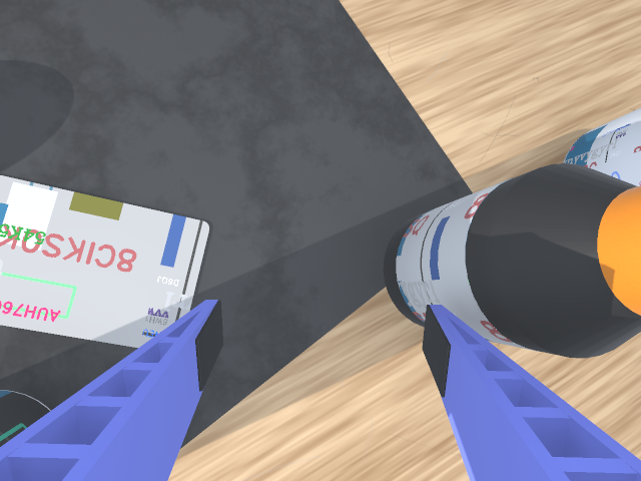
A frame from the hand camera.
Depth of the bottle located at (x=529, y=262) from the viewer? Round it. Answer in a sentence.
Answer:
Along the camera's viewing axis, the bottle located at (x=529, y=262) is 10 centimeters out.
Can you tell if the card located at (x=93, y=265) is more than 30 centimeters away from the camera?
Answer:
no
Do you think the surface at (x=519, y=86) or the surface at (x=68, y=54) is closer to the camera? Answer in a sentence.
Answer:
Of the surface at (x=519, y=86) and the surface at (x=68, y=54), the one in front from the camera's view is the surface at (x=68, y=54).
